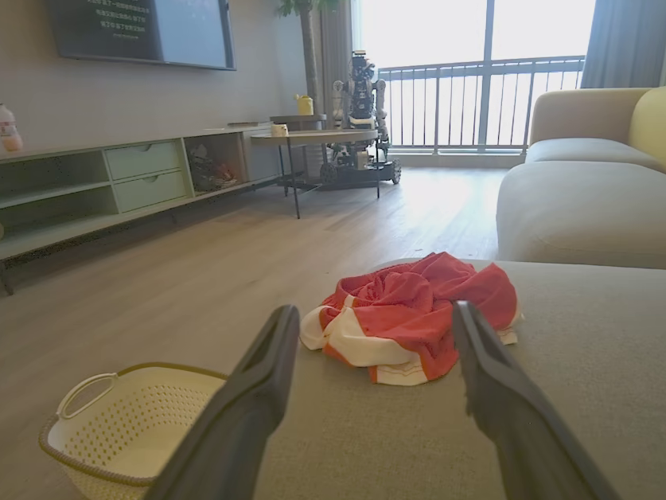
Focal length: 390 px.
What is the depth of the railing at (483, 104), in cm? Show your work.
Real span ≈ 84.0 cm
Endpoints: (481, 61), (486, 149)
Apparent span = √((486 − 481)² + (149 − 61)²) = 88 px
Depth = focal length × real span / apparent span = 390 × 84.0 / 88 = 372.3 cm
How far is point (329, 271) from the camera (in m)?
1.599
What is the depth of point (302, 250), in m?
1.844
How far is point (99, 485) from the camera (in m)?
0.542
